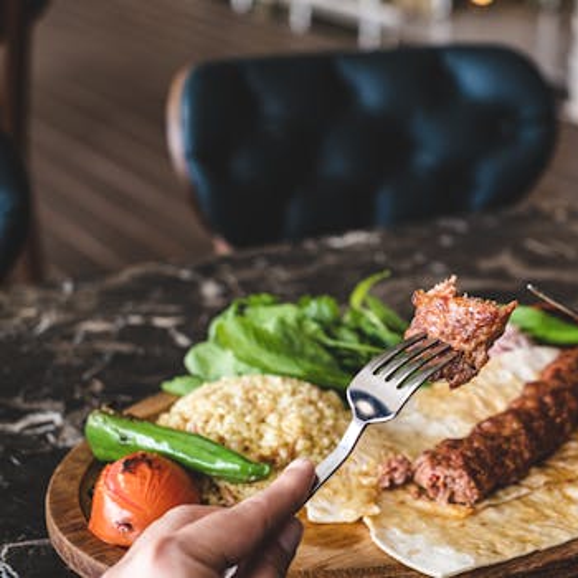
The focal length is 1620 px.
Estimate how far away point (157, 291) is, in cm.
114.8
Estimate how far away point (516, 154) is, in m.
1.559
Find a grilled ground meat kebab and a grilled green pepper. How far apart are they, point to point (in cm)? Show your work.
Grilled ground meat kebab: pixel (525, 425), depth: about 88.2 cm
Grilled green pepper: pixel (167, 445), depth: about 85.0 cm
Gap in the image plane: about 19.0 cm
Depth gap = 88.2 - 85.0 = 3.2 cm
Distance = sqrt(gap in the image plane^2 + depth gap^2) = sqrt(19.0^2 + 3.2^2) = 19.3 cm
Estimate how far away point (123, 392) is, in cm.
99.6
